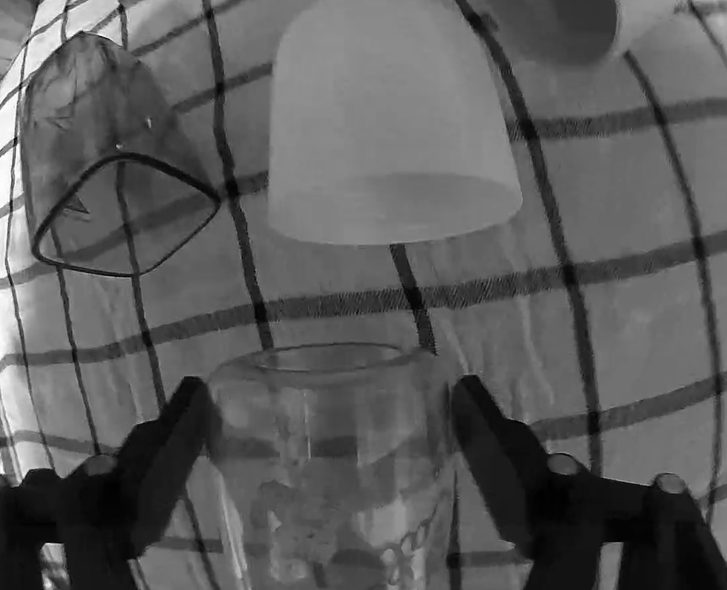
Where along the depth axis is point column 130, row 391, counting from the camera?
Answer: roughly 17.2 cm
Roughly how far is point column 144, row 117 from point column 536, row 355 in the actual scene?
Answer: roughly 16.3 cm
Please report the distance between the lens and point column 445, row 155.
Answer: roughly 7.8 cm
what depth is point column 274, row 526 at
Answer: roughly 8.6 cm
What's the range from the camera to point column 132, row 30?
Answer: roughly 17.6 cm
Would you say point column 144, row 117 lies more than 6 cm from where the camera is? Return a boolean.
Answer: true
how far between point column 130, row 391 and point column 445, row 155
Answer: roughly 17.7 cm
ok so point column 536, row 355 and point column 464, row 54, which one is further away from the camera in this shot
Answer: point column 536, row 355
